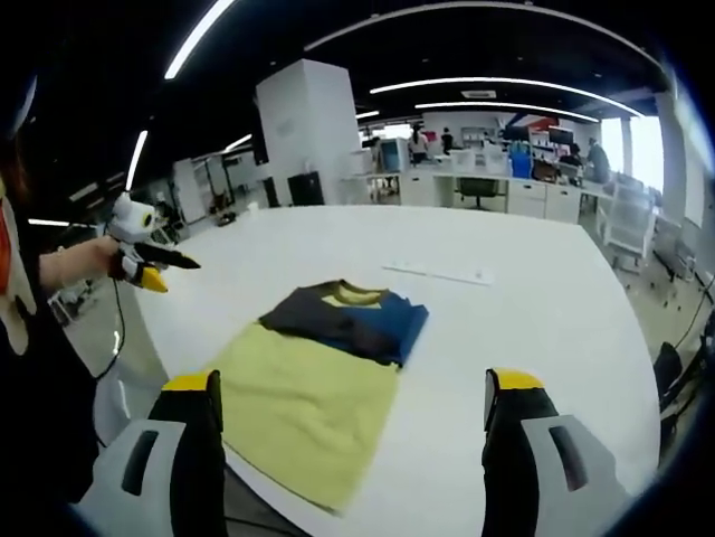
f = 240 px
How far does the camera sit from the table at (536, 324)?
about 0.34 m
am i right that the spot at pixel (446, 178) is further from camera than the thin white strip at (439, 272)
yep
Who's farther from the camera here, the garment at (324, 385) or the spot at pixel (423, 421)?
the garment at (324, 385)
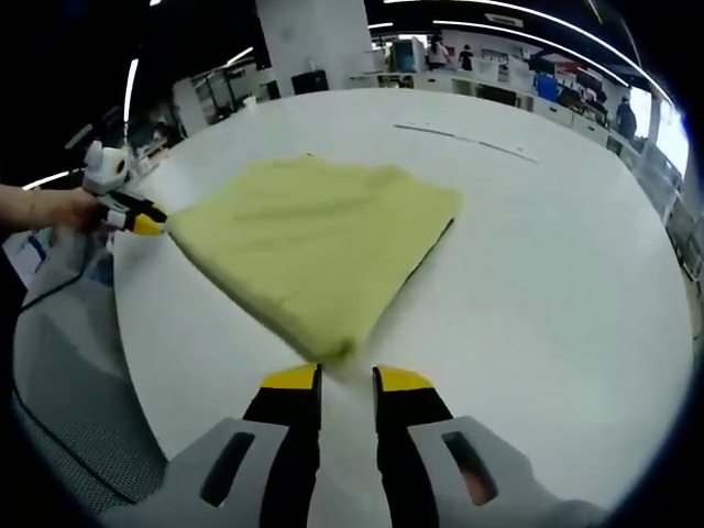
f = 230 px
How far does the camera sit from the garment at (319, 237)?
about 0.20 m
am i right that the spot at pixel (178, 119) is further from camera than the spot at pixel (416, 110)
yep
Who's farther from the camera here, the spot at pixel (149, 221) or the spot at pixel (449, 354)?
the spot at pixel (149, 221)
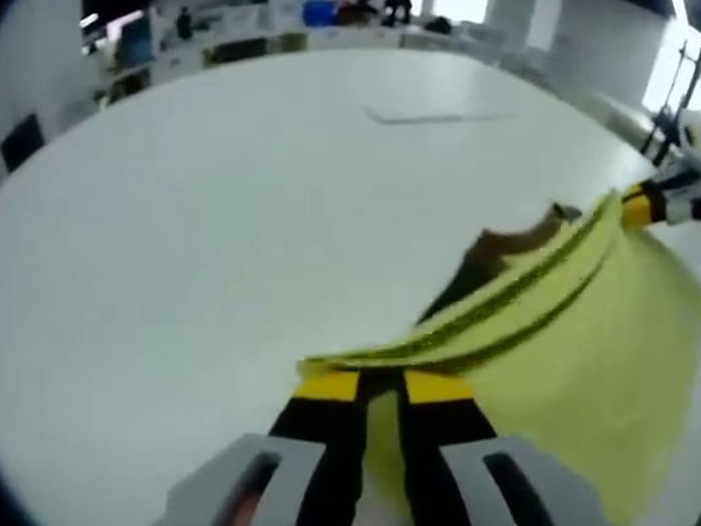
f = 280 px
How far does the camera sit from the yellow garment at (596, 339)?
about 0.12 m
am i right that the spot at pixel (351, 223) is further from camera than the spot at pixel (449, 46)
nope
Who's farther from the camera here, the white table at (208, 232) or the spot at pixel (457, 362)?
the white table at (208, 232)
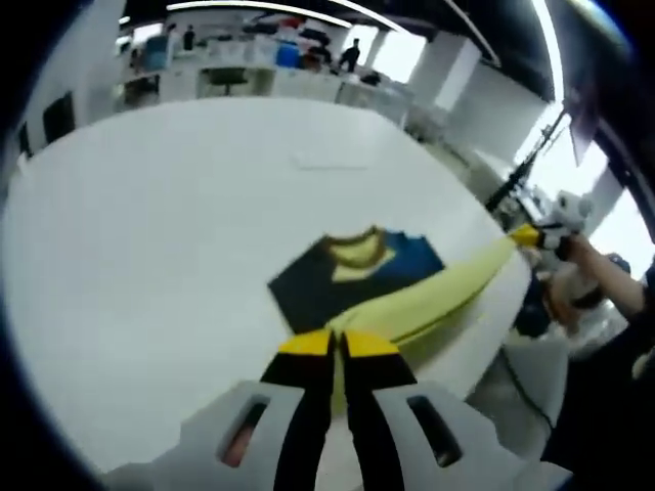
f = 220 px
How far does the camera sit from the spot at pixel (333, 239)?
about 0.36 m
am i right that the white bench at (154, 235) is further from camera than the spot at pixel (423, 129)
nope
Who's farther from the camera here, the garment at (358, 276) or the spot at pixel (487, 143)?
the spot at pixel (487, 143)
